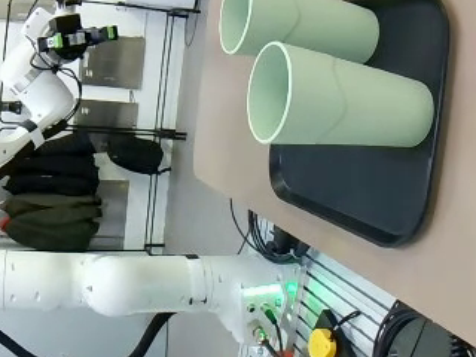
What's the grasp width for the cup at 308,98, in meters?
Looks like 0.072 meters.
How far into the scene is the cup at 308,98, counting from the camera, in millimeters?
The depth is 415 millimeters.
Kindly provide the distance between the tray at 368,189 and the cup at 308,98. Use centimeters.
19.5 centimeters
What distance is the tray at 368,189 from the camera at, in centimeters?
That's 57.5 centimeters.
